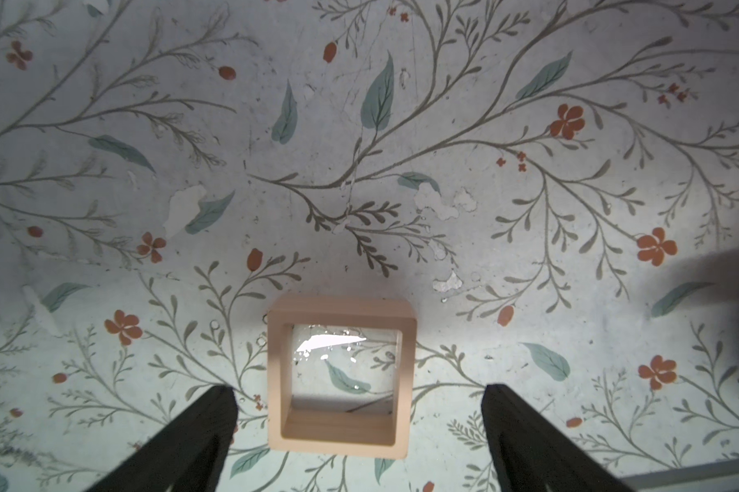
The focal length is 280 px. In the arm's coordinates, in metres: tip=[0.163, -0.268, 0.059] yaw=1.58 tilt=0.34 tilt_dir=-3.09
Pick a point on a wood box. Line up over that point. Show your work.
Wood box: pixel (339, 377)
Spot straight below the gripper: (367, 331)
Error right in the image ≈ -0.016 m
Error up in the image ≈ -0.025 m
Image right, in the arm's axes = (cos(yaw), sin(yaw)) = (cos(1.58), sin(1.58)) = (-0.009, 1.000)
Image up, in the arm's axes = (-sin(yaw), cos(yaw)) = (-1.000, -0.009)
Move = error right * image right + error up * image up = -0.016 * (-0.009, 1.000) + (-0.025) * (-1.000, -0.009) = (0.025, -0.016) m
Goal = tip + move = (0.163, -0.268) + (0.025, -0.016) = (0.188, -0.284) m
Distance to move = sqrt(0.025^2 + (-0.016)^2) = 0.030 m
Lined up already (within 0.02 m)? 0.030 >= 0.02, so no
